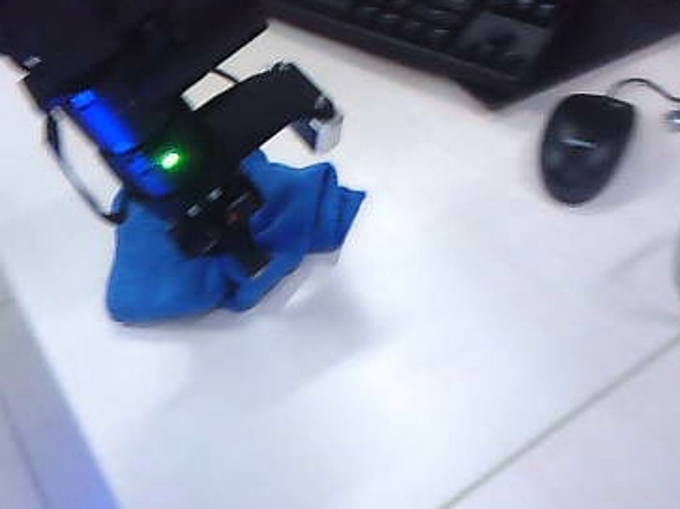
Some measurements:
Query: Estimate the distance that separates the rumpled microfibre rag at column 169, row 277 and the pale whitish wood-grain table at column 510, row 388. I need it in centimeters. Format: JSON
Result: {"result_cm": 22.8}
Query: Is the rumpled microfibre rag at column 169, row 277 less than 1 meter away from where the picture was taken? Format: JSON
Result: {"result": true}
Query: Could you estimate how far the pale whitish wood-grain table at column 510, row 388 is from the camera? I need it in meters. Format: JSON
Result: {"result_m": 0.511}
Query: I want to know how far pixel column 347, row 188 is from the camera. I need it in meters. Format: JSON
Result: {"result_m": 0.634}
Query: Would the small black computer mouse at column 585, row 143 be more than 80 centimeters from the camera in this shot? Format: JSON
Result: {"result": false}
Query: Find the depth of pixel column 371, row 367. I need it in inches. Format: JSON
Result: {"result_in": 21.0}
